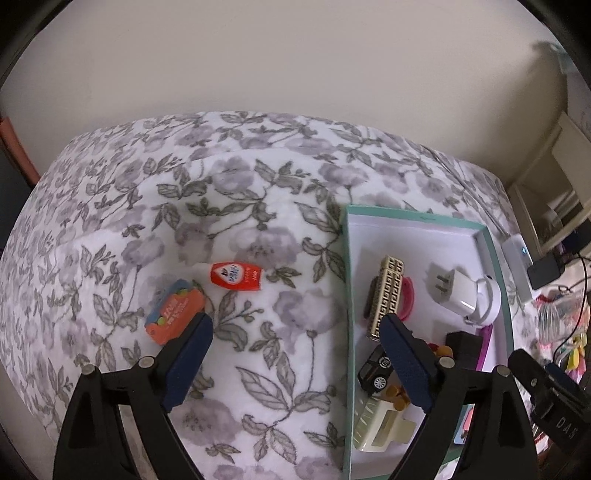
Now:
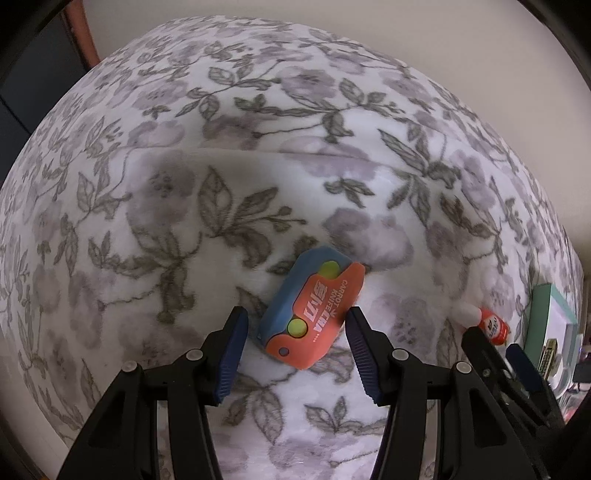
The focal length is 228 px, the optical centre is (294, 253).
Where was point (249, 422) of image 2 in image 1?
[103, 363]
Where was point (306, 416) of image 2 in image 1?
[123, 355]
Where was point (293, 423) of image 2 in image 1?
[119, 360]
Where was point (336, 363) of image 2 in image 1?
[129, 320]
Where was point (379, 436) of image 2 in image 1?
hidden
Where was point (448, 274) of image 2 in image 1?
[192, 251]
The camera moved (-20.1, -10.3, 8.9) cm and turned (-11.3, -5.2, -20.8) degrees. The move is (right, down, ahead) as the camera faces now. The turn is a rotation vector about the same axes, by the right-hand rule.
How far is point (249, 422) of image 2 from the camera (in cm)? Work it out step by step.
In image 1: (103, 363)
Lens distortion: too large to triangulate
Depth ≈ 11.6 cm
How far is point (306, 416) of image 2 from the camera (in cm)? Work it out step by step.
In image 1: (123, 355)
Lens distortion: too large to triangulate
Depth ≈ 12.0 cm
